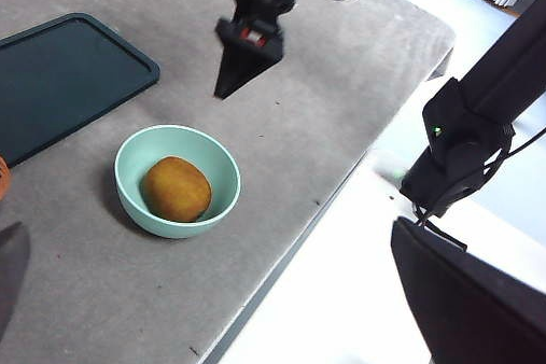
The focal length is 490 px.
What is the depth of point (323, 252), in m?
0.511
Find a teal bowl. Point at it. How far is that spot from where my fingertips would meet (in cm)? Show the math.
Where the fingertips would meet: at (216, 233), depth ≈ 12.3 cm
Teal bowl: at (135, 192), depth ≈ 48.6 cm
Forward = object depth - fingertip depth = 48.6 - 12.3 = 36.3 cm
Right of the fingertips ≈ -7.8 cm
Down from the fingertips ≈ 4.6 cm
Total distance = √(forward² + right² + down²) = √(36.3² + (-7.8)² + 4.6²) = 37.4 cm
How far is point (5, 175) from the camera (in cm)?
40.1
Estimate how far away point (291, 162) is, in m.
0.588
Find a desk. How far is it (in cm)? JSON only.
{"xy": [323, 105], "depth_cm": 68.4}
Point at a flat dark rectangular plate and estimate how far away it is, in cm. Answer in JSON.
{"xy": [33, 85], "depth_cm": 56.4}
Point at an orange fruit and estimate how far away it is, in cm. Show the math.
Pixel: (175, 187)
Edge pixels: (151, 167), (200, 215)
Size in the image = √((200 - 151)² + (215 - 167)²) = 69 px
Physical size ≈ 6.8 cm
Depth = focal length · physical size / size in the image = 490 · 6.8 / 69 = 48.3 cm
